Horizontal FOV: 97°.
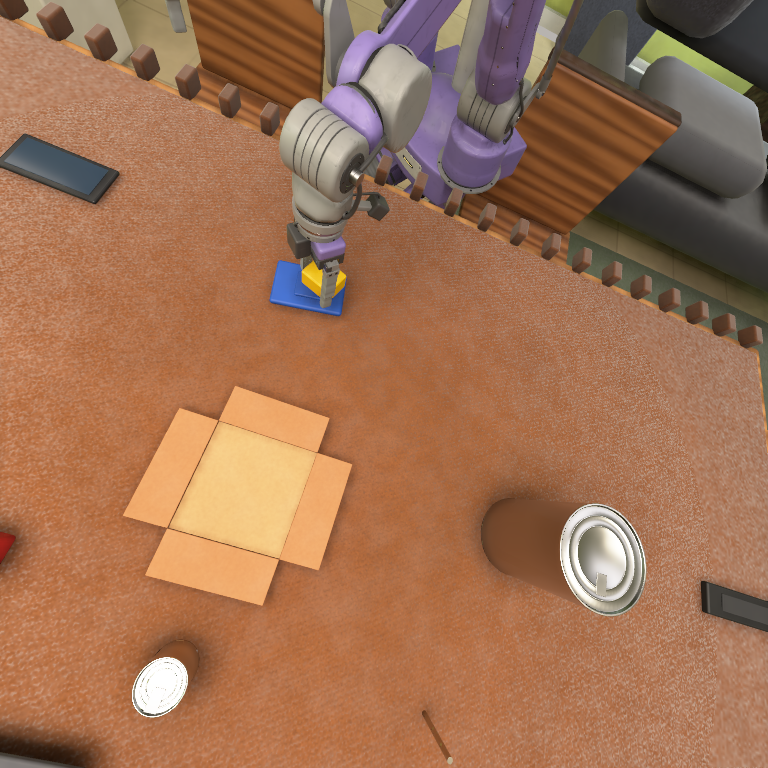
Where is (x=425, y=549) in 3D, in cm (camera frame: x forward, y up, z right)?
(55.0, -27.0, 6.8)

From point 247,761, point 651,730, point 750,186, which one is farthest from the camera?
point 750,186

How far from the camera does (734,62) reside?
1.575 metres

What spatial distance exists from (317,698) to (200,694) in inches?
5.95

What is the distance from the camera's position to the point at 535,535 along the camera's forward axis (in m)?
0.451

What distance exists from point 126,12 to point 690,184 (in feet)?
9.434

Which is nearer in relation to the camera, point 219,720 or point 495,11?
point 219,720

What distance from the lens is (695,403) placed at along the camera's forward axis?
2.561ft

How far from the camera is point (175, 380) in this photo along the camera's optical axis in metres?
0.533

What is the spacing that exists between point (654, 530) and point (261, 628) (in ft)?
2.389

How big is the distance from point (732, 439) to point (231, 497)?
1066 millimetres

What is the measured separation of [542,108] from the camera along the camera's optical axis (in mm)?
956

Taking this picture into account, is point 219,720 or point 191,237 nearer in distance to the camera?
point 219,720

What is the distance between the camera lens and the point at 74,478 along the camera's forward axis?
0.468 metres

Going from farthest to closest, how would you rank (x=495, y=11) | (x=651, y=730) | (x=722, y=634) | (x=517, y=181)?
1. (x=517, y=181)
2. (x=722, y=634)
3. (x=651, y=730)
4. (x=495, y=11)

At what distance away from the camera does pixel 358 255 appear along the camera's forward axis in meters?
0.679

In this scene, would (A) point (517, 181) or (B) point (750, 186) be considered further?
(B) point (750, 186)

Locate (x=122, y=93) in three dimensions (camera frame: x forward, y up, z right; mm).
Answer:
(657, 567, -510)

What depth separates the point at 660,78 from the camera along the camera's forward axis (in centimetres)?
149.8

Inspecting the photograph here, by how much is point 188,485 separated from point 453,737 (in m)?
0.529

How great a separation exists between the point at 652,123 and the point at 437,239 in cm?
74.9

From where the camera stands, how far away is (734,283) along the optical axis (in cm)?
221.3

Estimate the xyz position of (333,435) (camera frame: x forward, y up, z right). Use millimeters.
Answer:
(567, -87, -85)
